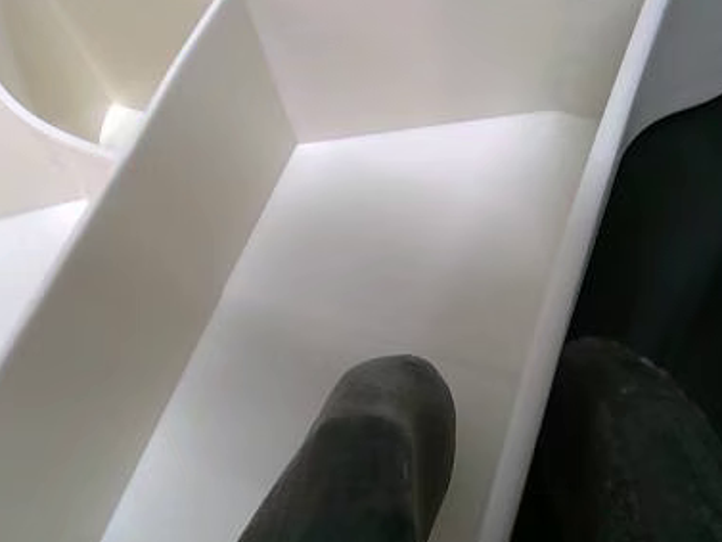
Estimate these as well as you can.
Question: How far away from the viewer does the spot at pixel x=129, y=92 sit?
Answer: About 15.2cm

Question: Please compare the spot at pixel x=326, y=129 and the spot at pixel x=10, y=504 and say which is nearer to the camera.
Answer: The spot at pixel x=10, y=504

Question: How much is the distance from the spot at pixel x=71, y=244 to the spot at pixel x=129, y=92?
Answer: About 5.1cm

Question: what depth is the spot at pixel x=408, y=326 at
Answer: About 13.2cm

